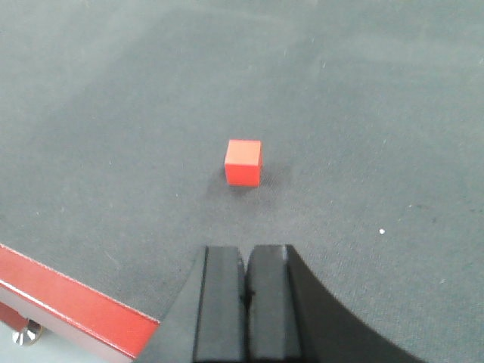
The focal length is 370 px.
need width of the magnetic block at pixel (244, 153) 1.5 inches
